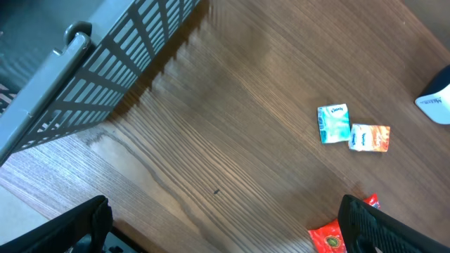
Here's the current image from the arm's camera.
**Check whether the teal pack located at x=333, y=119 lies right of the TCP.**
yes

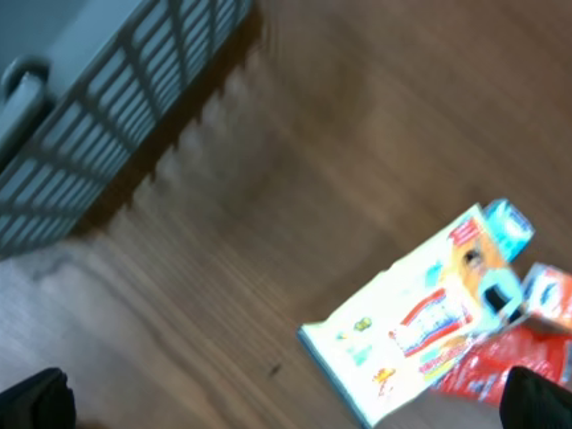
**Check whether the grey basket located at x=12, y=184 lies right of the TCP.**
no

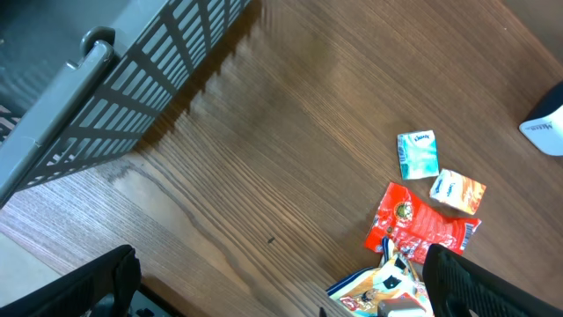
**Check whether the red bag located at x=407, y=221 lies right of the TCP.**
yes

